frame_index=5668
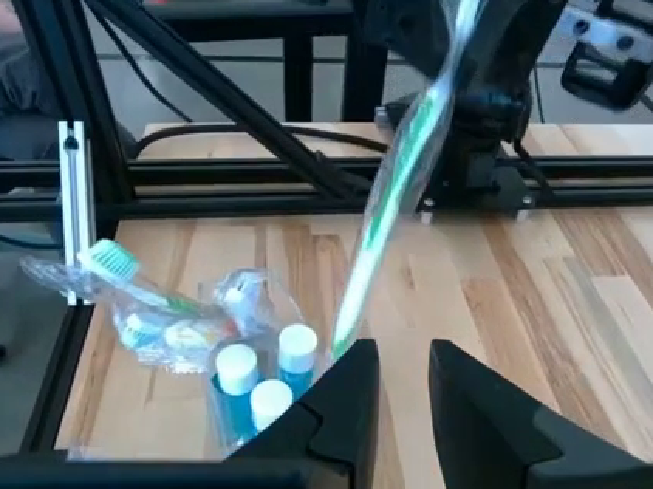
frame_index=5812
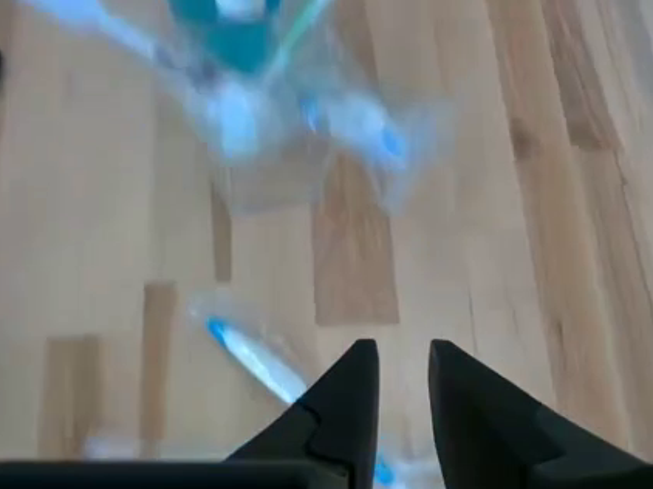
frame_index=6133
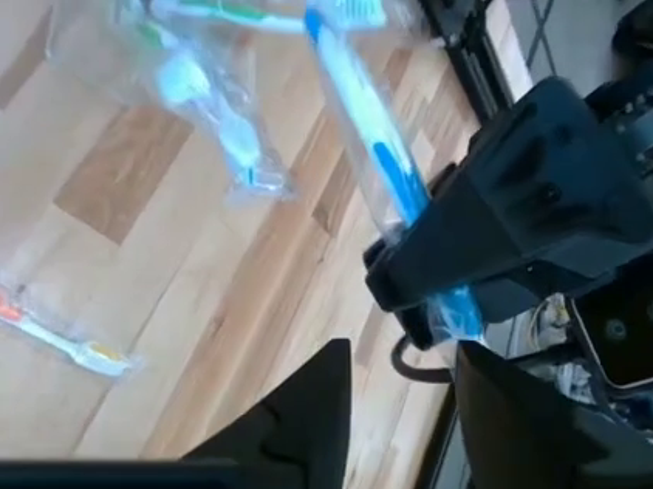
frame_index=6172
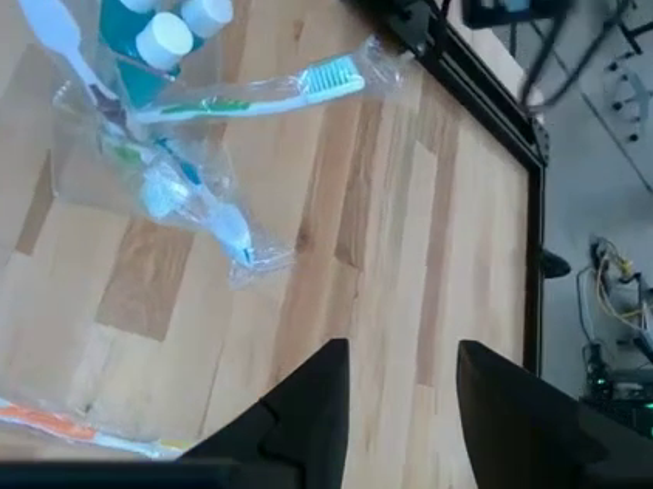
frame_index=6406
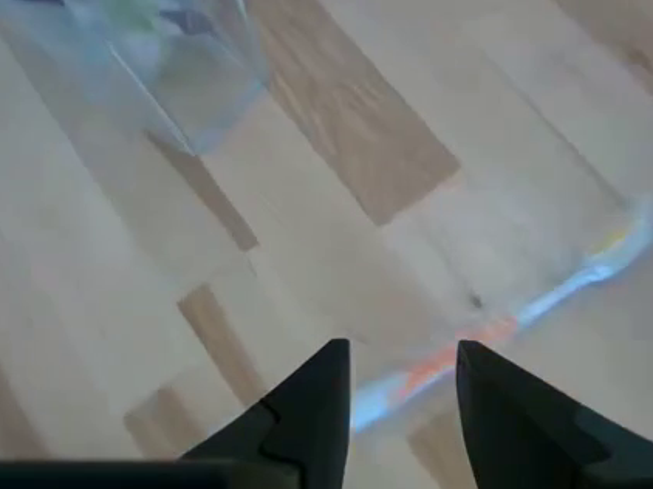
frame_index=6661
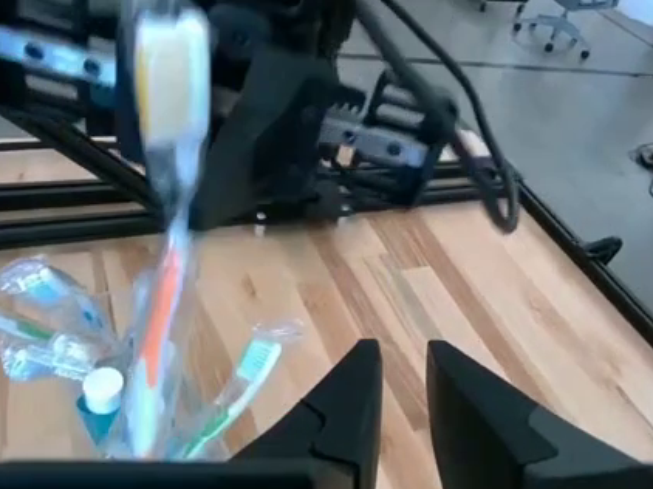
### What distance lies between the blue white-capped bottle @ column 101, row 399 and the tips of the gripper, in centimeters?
about 26.1 centimeters

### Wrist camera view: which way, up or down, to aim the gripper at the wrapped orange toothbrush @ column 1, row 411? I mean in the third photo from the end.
down

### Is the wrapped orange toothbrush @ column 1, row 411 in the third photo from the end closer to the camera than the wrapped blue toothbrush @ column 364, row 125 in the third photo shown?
nope

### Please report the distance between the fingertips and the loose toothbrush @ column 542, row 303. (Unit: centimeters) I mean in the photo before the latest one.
about 11.3 centimeters

